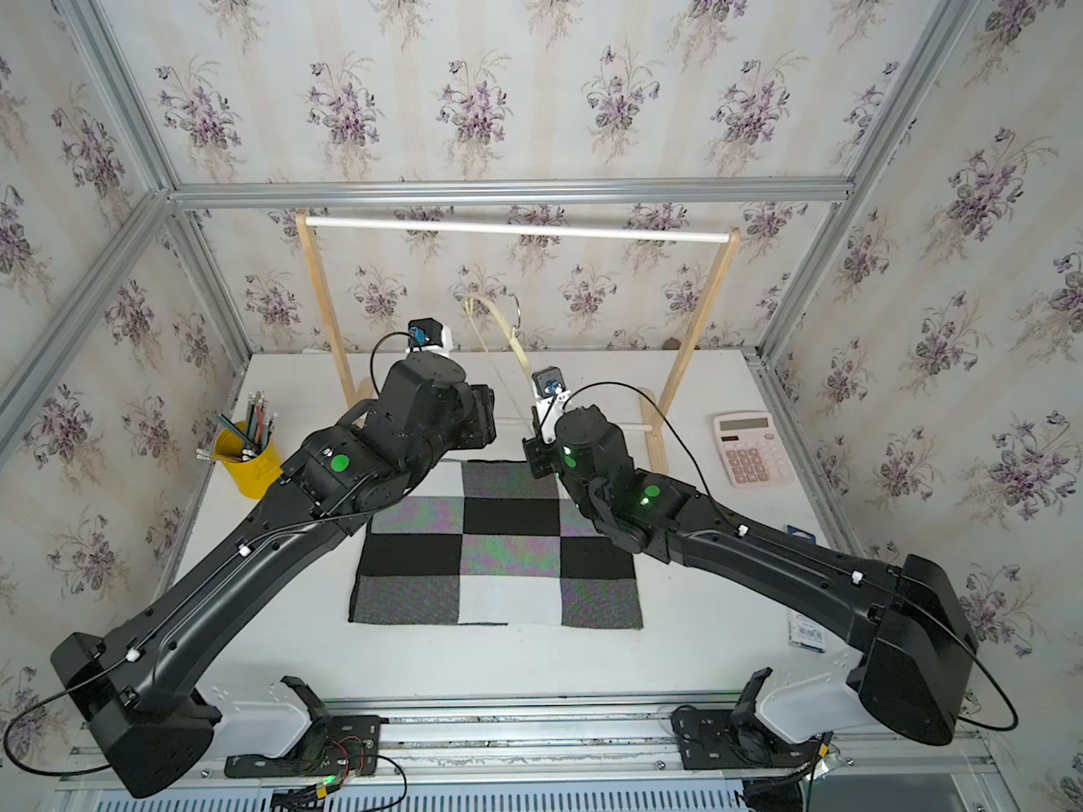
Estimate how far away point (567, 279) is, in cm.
115.2
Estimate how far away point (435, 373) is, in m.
0.479
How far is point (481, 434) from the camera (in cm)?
59.7
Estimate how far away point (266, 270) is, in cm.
112.6
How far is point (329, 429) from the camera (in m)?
0.480
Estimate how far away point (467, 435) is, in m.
0.603
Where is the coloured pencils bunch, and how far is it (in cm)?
(252, 441), 95.7 cm
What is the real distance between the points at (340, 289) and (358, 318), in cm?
7.2
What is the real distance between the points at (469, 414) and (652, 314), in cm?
76.1
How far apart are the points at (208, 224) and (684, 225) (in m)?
0.906
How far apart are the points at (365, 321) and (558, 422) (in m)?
0.730
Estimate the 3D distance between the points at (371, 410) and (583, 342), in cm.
84.3
